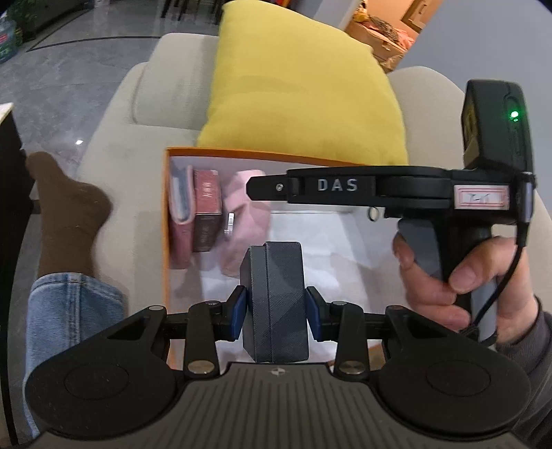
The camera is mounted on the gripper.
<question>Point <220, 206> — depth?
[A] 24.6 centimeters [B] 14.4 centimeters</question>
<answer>A</answer>
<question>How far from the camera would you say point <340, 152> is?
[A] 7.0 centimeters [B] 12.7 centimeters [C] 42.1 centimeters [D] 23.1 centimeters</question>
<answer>C</answer>
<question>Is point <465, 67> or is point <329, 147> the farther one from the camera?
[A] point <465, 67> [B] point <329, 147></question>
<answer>A</answer>
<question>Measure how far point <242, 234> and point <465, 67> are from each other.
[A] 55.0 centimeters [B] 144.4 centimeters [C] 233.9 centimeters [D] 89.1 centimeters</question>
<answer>D</answer>
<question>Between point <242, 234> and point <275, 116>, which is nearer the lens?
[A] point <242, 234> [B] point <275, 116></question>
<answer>A</answer>
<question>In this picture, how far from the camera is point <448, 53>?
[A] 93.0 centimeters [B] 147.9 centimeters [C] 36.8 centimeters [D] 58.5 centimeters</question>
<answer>D</answer>
